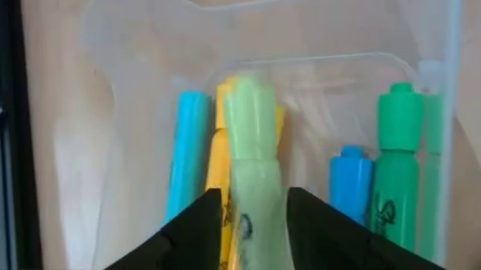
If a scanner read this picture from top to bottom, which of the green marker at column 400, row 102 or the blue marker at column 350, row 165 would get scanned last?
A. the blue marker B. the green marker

A.

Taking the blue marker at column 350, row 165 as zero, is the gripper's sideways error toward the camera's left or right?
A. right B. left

B.

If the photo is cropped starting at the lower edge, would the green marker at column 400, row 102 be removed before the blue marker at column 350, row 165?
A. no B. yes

A.

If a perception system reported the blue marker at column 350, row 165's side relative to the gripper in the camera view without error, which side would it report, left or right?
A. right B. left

A.

